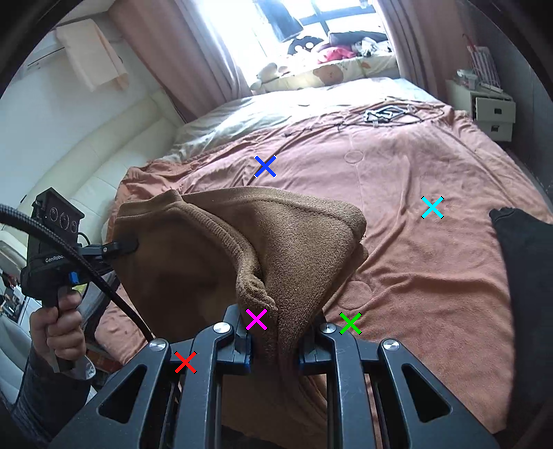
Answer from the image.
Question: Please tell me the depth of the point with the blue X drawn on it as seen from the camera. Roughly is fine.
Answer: ~659 mm

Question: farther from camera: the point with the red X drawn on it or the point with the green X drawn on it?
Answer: the point with the green X drawn on it

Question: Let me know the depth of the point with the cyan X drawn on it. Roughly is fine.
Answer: ~322 mm

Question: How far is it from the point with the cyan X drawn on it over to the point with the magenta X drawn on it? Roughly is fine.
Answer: ~393 mm

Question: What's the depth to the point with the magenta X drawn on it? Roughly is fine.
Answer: ~85 mm

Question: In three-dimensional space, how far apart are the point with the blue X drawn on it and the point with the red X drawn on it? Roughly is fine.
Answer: ~648 mm

